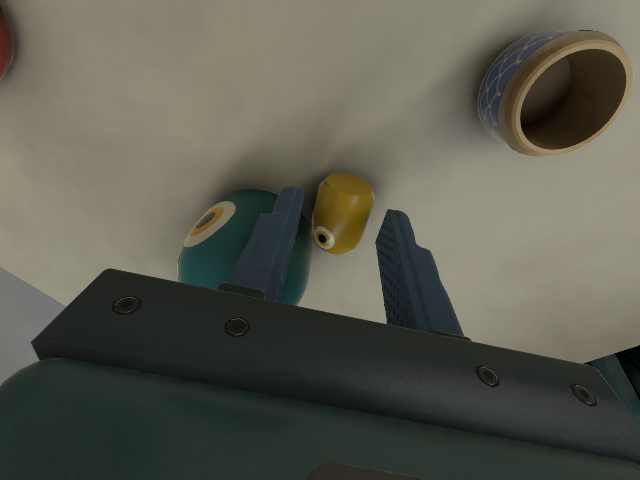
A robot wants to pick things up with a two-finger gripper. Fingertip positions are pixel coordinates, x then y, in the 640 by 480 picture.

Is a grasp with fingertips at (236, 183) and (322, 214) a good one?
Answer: No

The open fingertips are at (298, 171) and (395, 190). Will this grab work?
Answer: Yes

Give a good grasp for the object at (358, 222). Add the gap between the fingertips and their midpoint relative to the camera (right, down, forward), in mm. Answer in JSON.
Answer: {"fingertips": [[307, 151], [365, 250]], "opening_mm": 70, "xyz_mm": [11, -20, 175]}

